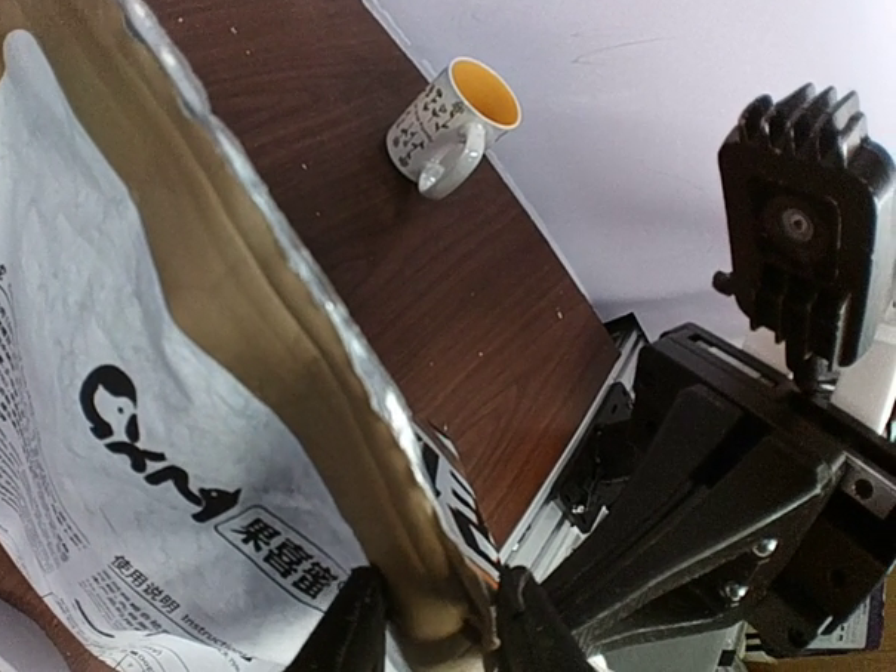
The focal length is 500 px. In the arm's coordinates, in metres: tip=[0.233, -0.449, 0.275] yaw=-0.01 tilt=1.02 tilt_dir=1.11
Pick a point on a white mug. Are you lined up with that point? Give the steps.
White mug: pixel (467, 108)
Going straight down, the gripper lands at: (440, 590)
Error right in the image ≈ 0.118 m
Error up in the image ≈ 0.355 m
Image right, in the arm's axes = (cos(yaw), sin(yaw)) = (cos(-0.01), sin(-0.01)) = (1.000, -0.010)
Image up, in the arm's axes = (-sin(yaw), cos(yaw)) = (0.010, 1.000)
Move = error right × image right + error up × image up = 0.118 × (1.000, -0.010) + 0.355 × (0.010, 1.000) = (0.122, 0.354) m
Target = tip + move = (0.233, -0.449) + (0.122, 0.354) = (0.355, -0.095) m
Length of the move = √(0.122² + 0.354²) = 0.374 m
Lined up (within 0.02 m)? 0.374 ≥ 0.02, so no
